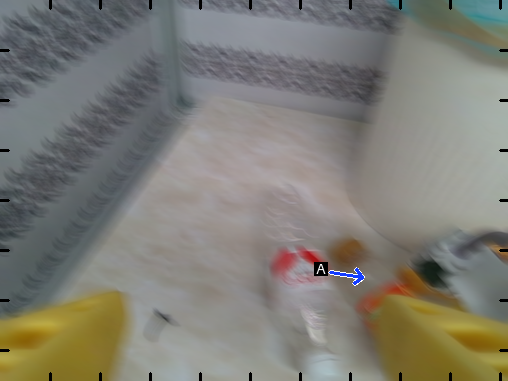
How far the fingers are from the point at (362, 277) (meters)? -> 0.293 m
